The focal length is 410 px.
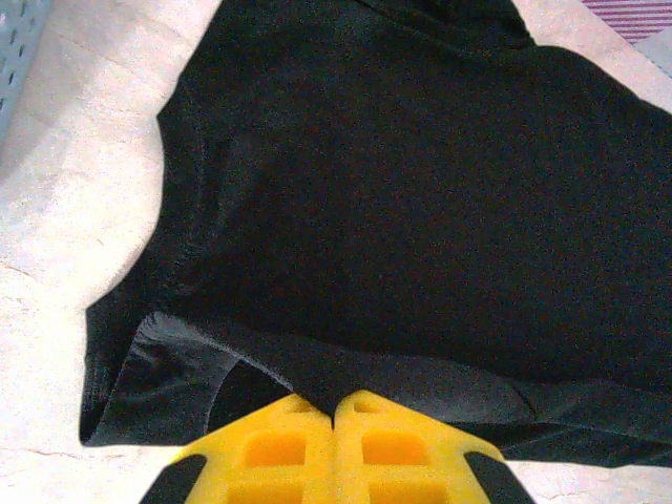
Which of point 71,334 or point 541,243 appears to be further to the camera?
point 541,243

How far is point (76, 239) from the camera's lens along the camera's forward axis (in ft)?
0.78

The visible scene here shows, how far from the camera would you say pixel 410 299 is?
1.049ft

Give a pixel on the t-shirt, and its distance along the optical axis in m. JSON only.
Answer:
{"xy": [420, 189], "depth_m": 0.323}

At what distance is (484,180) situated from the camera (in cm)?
34.6

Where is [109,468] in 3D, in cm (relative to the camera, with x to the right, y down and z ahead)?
(-13.2, 12.9, 24.5)

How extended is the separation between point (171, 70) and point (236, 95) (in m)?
0.04

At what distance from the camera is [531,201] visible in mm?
364

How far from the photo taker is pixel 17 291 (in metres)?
0.23

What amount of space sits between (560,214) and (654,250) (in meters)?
0.14

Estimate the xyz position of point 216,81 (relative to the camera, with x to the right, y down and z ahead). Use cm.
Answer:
(-7.4, -11.3, 26.9)

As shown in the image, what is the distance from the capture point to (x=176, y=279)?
0.26 m

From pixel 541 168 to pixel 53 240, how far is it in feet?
1.25

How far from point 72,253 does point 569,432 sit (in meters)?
0.42

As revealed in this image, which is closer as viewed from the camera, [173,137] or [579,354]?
[173,137]

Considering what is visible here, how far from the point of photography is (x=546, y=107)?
37.4 cm

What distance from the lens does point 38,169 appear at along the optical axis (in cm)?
23.2

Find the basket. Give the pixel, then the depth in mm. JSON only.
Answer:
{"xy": [16, 53], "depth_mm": 204}

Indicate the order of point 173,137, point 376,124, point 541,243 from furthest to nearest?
point 541,243
point 376,124
point 173,137
